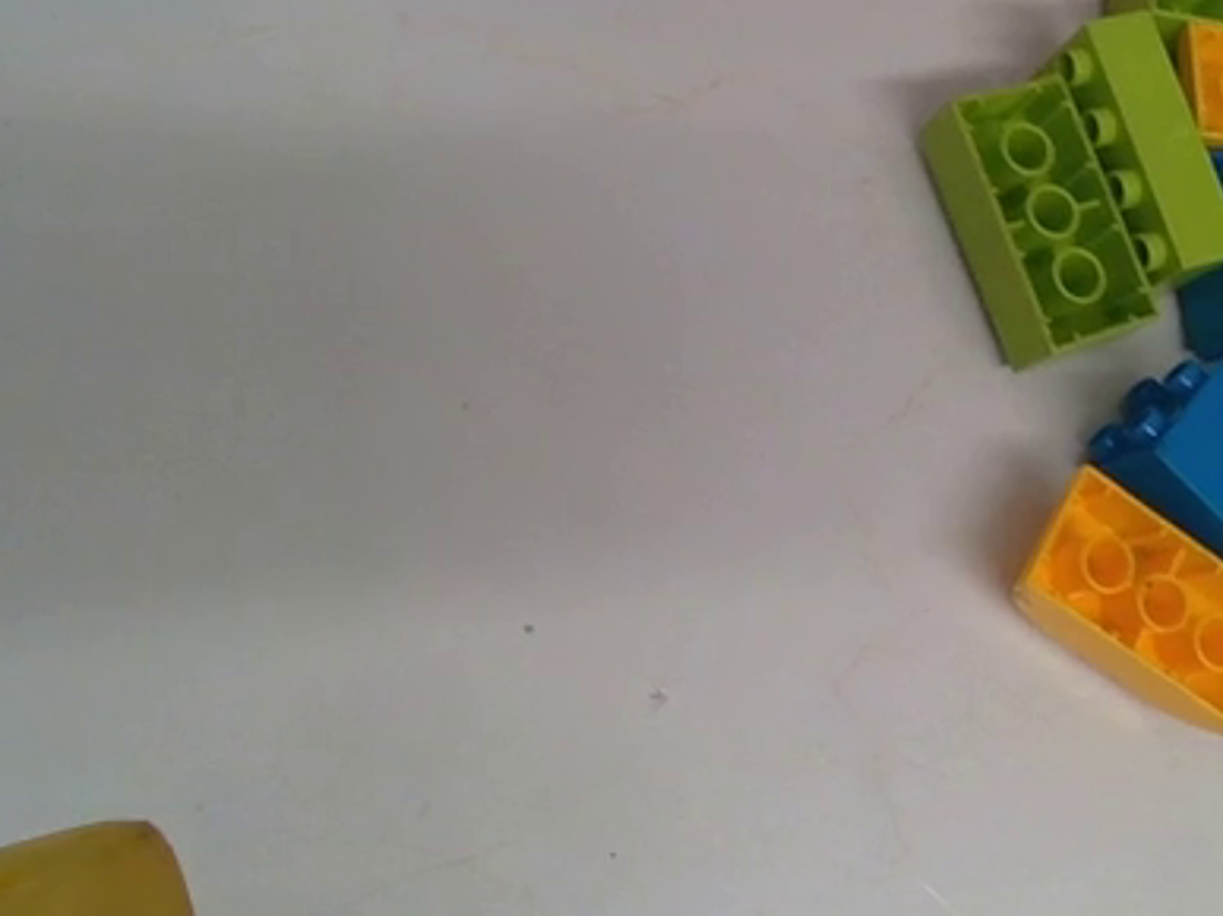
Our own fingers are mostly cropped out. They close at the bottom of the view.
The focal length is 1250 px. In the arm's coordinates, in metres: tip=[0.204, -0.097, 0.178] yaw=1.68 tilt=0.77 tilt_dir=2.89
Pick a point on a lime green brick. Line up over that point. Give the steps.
Lime green brick: at (1022, 187)
Where the gripper would land: (536, 810)
Offset right in the picture ≈ 0.106 m
Offset up in the picture ≈ 0.138 m
Picture right, in the arm's axes = (cos(yaw), sin(yaw)) = (cos(1.68), sin(1.68)) = (-0.109, 0.994)
Picture up, in the arm's axes = (-sin(yaw), cos(yaw)) = (-0.994, -0.109)
Move = offset right × picture right + offset up × picture up = 0.106 × (-0.109, 0.994) + 0.138 × (-0.994, -0.109) = (-0.149, 0.090) m
Target = tip + move = (0.204, -0.097) + (-0.149, 0.090) = (0.055, -0.007) m
Distance to move = √((-0.149)² + 0.090²) = 0.174 m
Already lined up (within 0.02 m)? 0.174 ≥ 0.02, so no
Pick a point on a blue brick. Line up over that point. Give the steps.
Blue brick: at (1199, 446)
Where the gripper would land: (536, 810)
Offset right in the picture ≈ 0.137 m
Offset up in the picture ≈ 0.075 m
Picture right, in the arm's axes = (cos(yaw), sin(yaw)) = (cos(1.68), sin(1.68)) = (-0.109, 0.994)
Picture up, in the arm's axes = (-sin(yaw), cos(yaw)) = (-0.994, -0.109)
Move = offset right × picture right + offset up × picture up = 0.137 × (-0.109, 0.994) + 0.075 × (-0.994, -0.109) = (-0.089, 0.128) m
Target = tip + move = (0.204, -0.097) + (-0.089, 0.128) = (0.115, 0.031) m
Distance to move = √((-0.089)² + 0.128²) = 0.156 m
Already lined up (within 0.02 m)? 0.156 ≥ 0.02, so no
